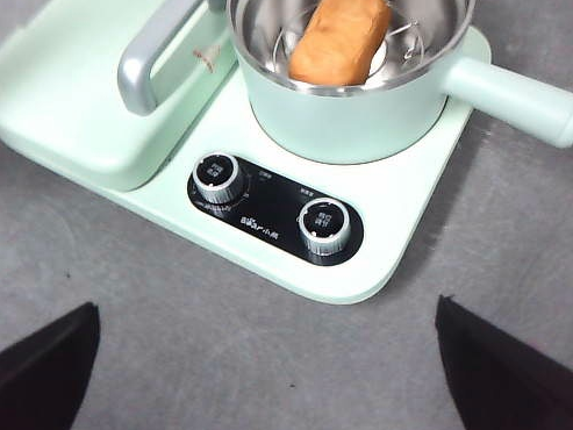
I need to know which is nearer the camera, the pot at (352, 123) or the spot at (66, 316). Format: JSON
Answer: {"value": "spot at (66, 316)"}
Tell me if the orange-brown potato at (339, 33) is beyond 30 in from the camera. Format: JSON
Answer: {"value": false}
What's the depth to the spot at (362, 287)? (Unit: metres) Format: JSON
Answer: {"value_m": 0.341}
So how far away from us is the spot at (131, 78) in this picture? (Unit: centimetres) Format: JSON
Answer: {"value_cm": 35.3}
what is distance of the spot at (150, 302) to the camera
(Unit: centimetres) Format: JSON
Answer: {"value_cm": 40.7}
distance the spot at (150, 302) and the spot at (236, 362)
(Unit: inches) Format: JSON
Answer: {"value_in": 3.3}
